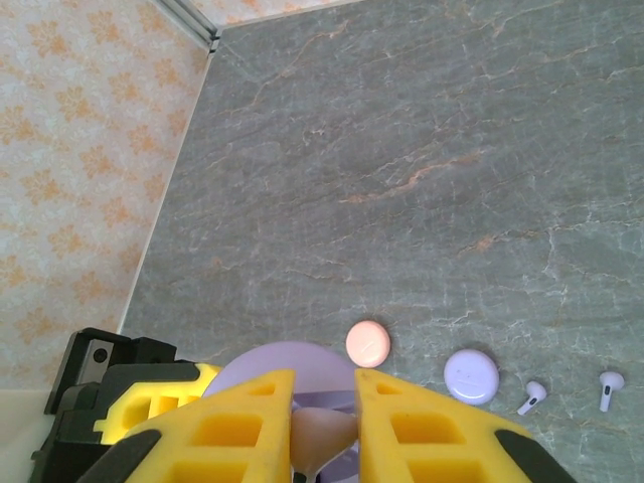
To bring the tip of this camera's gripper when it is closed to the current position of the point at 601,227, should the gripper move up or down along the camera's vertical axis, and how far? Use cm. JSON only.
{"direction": "up", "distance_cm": 4.5}

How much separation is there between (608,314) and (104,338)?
38.2 centimetres

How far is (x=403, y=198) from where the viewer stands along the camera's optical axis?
466 mm

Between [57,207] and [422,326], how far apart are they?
0.60 m

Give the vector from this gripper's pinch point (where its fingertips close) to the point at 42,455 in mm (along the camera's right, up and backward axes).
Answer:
(-102, -43, -47)

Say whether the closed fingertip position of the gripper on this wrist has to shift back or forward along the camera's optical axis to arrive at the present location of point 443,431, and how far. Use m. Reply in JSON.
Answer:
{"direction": "back", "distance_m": 0.023}

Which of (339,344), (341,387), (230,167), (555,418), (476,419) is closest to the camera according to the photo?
(476,419)

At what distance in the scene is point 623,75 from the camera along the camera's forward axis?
1.253ft

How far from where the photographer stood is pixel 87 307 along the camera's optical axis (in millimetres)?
697

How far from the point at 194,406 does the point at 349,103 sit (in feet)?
1.72

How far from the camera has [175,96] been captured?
2.568ft

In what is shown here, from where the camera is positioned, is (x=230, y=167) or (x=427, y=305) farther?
(x=230, y=167)

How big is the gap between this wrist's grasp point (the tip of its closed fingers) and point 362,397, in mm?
20

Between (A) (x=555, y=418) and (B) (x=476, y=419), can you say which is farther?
(A) (x=555, y=418)

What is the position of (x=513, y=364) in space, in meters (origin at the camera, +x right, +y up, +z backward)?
(0.175, -0.118, -0.364)

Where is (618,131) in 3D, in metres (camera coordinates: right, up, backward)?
(0.279, 0.102, -0.371)

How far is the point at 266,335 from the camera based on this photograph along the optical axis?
51.3 cm

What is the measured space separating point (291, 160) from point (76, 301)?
0.46 m

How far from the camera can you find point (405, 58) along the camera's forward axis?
51.8 centimetres

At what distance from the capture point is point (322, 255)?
502 mm

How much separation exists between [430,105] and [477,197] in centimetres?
13.8

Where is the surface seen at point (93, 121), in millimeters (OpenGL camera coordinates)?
(-395, 198, -662)

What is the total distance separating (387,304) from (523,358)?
144 millimetres

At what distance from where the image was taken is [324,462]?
0.08m

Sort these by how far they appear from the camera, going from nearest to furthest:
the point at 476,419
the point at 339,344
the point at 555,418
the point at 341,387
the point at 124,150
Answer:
the point at 476,419 → the point at 341,387 → the point at 555,418 → the point at 339,344 → the point at 124,150

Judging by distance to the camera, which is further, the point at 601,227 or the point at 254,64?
the point at 254,64

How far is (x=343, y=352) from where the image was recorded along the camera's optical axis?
452mm
